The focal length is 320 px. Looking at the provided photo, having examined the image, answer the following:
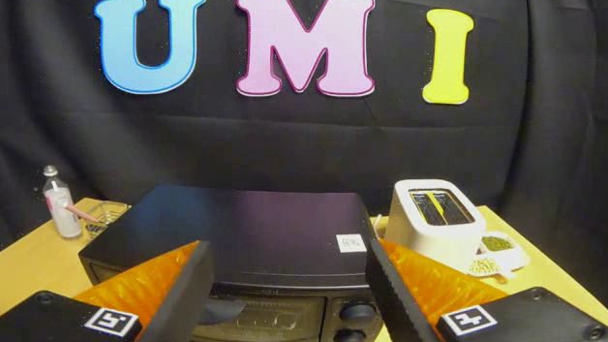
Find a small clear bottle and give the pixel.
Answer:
(61, 205)

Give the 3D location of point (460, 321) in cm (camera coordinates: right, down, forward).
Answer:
(4.5, 5.3, 7.4)

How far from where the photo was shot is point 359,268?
0.944 feet

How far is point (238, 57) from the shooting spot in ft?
2.333

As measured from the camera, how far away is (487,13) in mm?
724

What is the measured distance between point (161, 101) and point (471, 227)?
0.743m

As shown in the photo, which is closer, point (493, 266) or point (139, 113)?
point (493, 266)

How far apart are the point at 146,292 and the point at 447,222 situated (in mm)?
425

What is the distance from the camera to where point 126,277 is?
0.109m

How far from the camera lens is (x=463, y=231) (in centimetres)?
39.1

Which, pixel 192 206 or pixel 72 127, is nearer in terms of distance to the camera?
pixel 192 206

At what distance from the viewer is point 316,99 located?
762 millimetres

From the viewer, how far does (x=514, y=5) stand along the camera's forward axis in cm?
72.0

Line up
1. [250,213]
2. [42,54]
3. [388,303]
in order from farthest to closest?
1. [42,54]
2. [250,213]
3. [388,303]

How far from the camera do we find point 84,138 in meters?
0.726

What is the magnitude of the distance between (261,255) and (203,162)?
1.787 ft

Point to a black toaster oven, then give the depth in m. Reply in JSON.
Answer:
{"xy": [240, 238], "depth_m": 0.337}

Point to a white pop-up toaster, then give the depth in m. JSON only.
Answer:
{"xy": [434, 223], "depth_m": 0.434}

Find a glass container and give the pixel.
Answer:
[101, 218]

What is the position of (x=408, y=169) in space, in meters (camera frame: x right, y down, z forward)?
(0.288, 0.001, 0.851)

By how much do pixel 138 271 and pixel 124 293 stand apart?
0.74 inches
